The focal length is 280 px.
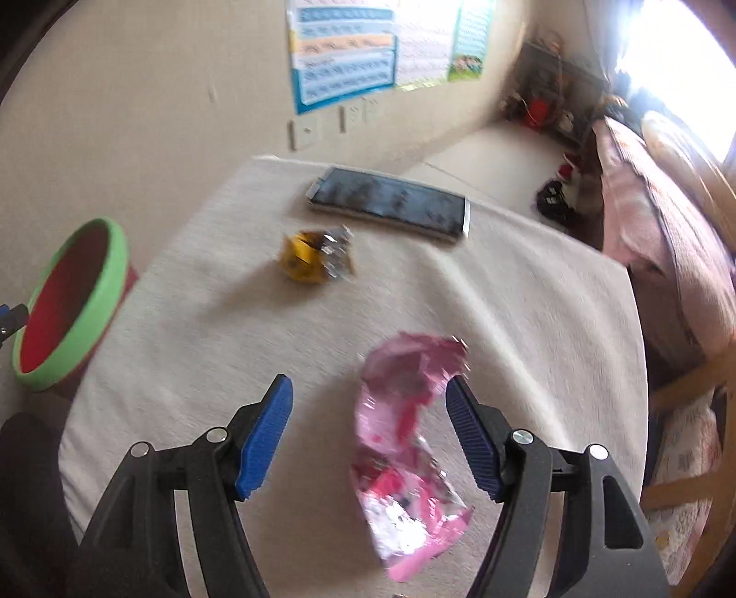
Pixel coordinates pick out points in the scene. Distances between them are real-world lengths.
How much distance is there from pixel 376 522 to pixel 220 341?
16.7cm

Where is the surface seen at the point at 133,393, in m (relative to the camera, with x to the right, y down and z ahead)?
(-0.194, 0.069, 0.167)

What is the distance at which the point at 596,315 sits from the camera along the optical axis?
0.723ft

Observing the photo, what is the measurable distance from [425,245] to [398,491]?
0.662 feet

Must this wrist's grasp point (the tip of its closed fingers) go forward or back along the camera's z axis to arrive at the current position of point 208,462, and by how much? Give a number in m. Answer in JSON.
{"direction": "back", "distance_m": 0.070}

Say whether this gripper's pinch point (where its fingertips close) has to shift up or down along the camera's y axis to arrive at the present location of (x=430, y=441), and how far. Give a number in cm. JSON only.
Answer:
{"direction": "down", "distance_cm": 4.9}

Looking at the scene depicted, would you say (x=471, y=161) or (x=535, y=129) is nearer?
(x=471, y=161)

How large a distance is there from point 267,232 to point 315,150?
555mm

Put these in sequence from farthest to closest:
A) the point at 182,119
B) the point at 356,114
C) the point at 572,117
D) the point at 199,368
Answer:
the point at 572,117 → the point at 356,114 → the point at 182,119 → the point at 199,368

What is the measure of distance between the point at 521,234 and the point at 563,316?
0.337ft

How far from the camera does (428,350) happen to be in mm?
159

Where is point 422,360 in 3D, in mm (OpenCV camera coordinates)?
(31, 28, 157)

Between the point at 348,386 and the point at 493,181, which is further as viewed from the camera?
the point at 493,181

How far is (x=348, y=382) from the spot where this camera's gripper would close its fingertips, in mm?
60

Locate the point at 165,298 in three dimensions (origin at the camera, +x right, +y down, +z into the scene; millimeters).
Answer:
(-186, -10, 213)

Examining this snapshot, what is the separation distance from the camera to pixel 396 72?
668 mm

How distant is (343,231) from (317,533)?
0.222 m

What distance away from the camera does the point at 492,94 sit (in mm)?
1291

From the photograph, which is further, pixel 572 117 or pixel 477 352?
pixel 572 117

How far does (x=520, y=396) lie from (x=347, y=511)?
0.142 metres

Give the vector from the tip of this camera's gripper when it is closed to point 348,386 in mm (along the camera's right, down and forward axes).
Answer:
(-14, 14, 56)

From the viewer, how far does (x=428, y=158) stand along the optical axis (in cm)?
117.0

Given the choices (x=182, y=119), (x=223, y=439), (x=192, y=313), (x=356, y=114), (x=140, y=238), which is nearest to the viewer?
(x=223, y=439)

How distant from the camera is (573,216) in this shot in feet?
3.040

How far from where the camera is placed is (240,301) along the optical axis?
0.705 feet

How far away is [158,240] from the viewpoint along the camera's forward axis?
463mm

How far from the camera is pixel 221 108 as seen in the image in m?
0.395
